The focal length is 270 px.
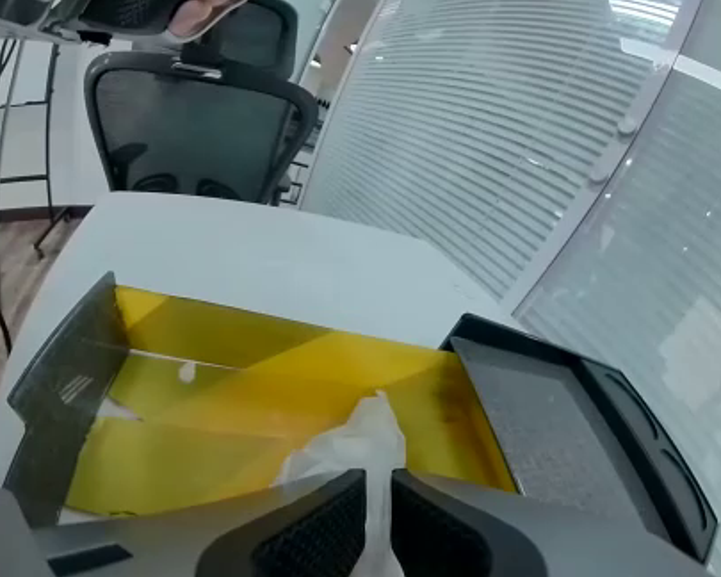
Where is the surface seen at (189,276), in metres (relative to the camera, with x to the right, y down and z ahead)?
(-0.152, -0.014, 0.225)

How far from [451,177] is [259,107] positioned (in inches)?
17.39

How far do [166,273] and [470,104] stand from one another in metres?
0.669

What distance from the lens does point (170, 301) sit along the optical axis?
12.8 centimetres

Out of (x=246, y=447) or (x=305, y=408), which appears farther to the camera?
(x=305, y=408)

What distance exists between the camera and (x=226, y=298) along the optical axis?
22.2 cm

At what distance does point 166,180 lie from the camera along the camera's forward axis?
1.829 ft

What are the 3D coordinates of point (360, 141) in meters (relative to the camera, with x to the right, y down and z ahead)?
(-0.007, -0.500, 0.884)

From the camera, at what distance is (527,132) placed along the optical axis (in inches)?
17.23

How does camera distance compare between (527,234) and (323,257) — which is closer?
(323,257)

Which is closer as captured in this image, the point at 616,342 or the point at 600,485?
the point at 600,485

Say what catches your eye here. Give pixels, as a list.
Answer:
- crumpled white paper [381,446]

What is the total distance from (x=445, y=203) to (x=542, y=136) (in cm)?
24.5

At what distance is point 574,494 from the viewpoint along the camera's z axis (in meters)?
0.091

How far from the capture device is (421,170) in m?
0.663

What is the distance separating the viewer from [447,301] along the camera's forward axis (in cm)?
37.3

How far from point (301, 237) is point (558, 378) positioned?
33.7cm

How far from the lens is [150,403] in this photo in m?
0.120
